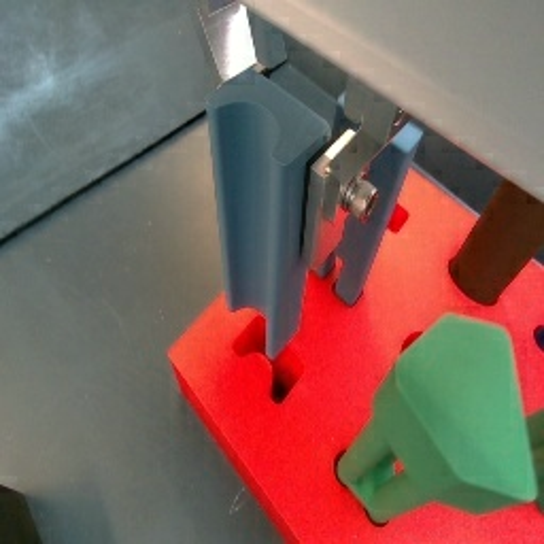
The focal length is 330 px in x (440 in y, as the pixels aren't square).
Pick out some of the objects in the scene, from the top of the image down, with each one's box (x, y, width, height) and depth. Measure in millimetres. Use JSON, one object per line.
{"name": "red board", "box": [170, 172, 374, 372], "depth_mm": 189}
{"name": "brown cylinder", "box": [448, 181, 96, 125], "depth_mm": 196}
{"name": "green plastic block", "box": [338, 314, 198, 209], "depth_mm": 93}

